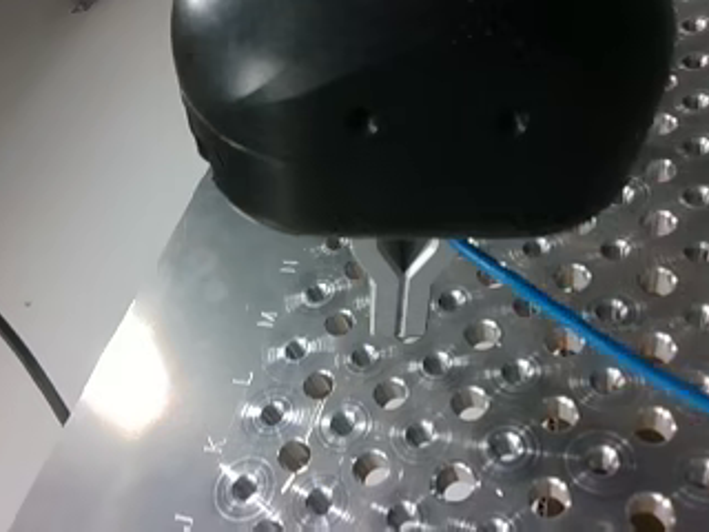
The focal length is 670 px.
### Taking depth into account, what's the distance between the point at (395, 455) and the point at (674, 313)? Report lengths in centimetres. Roughly is fine. Return JSON.
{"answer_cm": 8}

### What's the depth of the point at (293, 462) in this frame? Report lengths in centimetres. Roughly is fine. Return JSON.
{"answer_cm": 16}

### Can you tell how far the point at (630, 244) is from the camera? Report lengths in centimetres. Roughly is fine. Return JSON.
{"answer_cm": 18}

### If I'm looking through this camera, how far away is the point at (674, 313)? Report lengths in centimetres. Roughly is fine. Return JSON.
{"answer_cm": 16}

### Checking: how far is the point at (614, 311) from my camera right now? Report lengths in centimetres. Roughly is fine. Return JSON.
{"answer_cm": 17}

